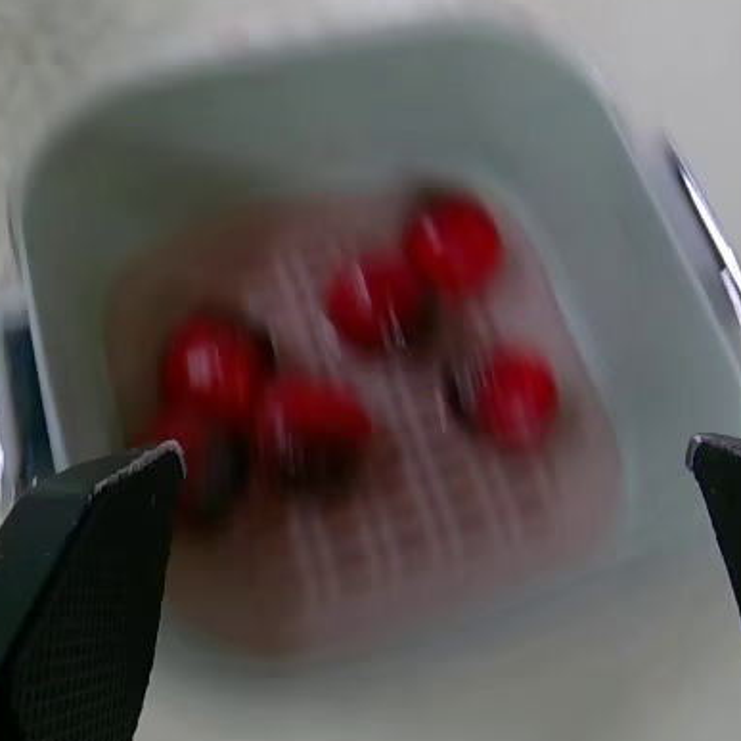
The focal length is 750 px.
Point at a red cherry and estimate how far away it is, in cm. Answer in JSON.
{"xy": [454, 244], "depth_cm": 20.3}
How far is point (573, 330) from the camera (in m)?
0.218
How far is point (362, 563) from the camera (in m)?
0.194
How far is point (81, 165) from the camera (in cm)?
17.1
